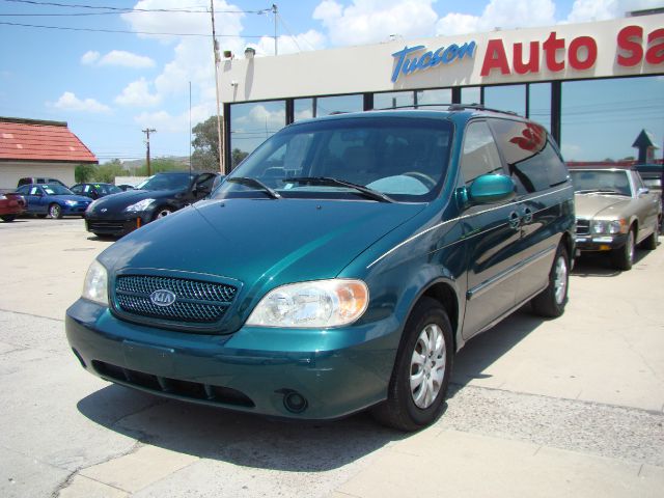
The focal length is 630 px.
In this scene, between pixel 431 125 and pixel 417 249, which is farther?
pixel 431 125

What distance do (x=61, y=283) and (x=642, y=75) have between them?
13.2 m

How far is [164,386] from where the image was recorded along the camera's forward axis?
326 centimetres

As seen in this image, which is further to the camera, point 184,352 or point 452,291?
point 452,291

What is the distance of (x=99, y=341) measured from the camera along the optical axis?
135 inches

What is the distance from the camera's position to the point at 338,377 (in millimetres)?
2926

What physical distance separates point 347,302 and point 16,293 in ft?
20.4

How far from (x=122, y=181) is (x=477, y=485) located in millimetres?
70690

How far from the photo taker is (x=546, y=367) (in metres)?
4.71

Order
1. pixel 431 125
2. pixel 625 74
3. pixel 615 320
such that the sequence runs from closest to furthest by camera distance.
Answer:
1. pixel 431 125
2. pixel 615 320
3. pixel 625 74

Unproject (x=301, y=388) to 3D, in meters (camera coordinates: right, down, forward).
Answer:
(-0.14, 0.64, 2.91)

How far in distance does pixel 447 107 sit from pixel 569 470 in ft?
9.10

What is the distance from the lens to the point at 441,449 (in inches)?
131

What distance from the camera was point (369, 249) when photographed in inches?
127

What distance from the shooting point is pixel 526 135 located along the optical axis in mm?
5680

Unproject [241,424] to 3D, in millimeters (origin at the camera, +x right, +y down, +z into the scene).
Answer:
(-530, 1026, 3689)

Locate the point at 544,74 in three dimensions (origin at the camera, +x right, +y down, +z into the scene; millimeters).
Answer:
(5169, -4259, 15406)

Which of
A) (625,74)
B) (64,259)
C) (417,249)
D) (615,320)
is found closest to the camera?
(417,249)

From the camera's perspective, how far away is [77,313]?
3.66 meters

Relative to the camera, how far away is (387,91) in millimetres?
17891

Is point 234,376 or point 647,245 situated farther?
point 647,245

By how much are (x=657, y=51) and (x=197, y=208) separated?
13.5 metres

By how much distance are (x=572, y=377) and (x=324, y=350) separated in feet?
7.94
